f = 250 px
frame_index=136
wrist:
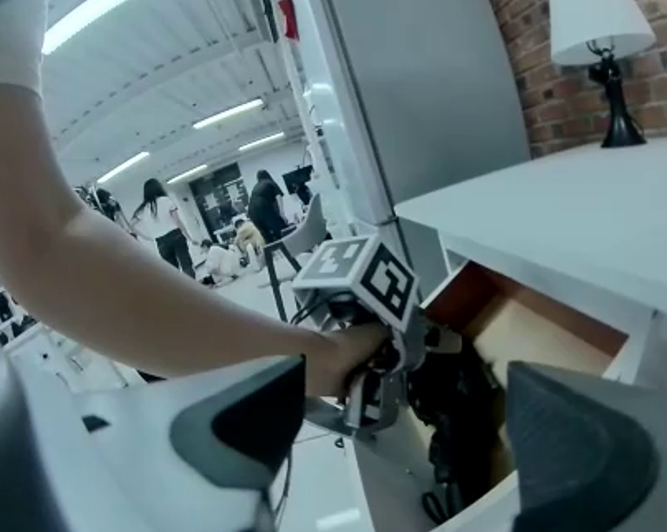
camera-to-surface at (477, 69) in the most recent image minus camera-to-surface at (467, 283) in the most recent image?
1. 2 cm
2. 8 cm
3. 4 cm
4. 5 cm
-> 2. 8 cm
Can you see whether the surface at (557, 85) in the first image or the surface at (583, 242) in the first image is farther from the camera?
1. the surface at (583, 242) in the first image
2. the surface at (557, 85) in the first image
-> 2. the surface at (557, 85) in the first image
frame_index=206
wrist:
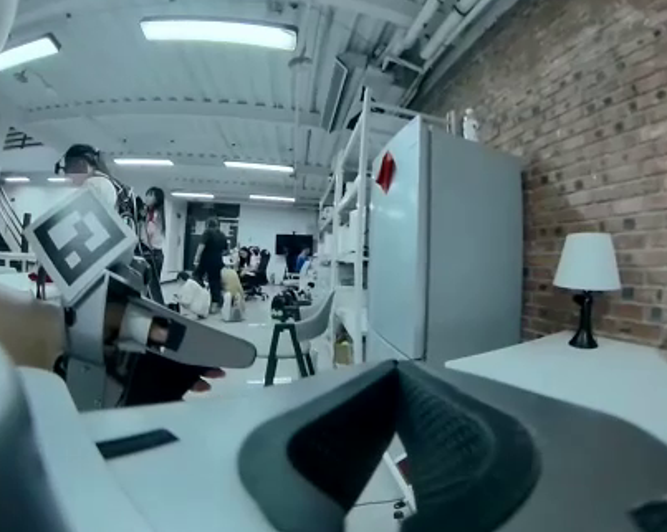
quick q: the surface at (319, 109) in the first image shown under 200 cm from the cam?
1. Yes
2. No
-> 1. Yes
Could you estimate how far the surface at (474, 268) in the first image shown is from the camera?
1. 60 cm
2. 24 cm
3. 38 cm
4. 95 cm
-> 3. 38 cm
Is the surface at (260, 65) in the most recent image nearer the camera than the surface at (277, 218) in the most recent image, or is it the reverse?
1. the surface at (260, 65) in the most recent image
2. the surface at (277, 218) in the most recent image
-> 1. the surface at (260, 65) in the most recent image
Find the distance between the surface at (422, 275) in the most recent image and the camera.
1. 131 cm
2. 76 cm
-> 2. 76 cm
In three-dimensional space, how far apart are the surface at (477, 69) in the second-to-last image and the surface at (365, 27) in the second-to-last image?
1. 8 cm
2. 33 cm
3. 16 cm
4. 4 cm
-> 2. 33 cm
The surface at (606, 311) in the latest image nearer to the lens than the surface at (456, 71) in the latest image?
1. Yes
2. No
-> 1. Yes
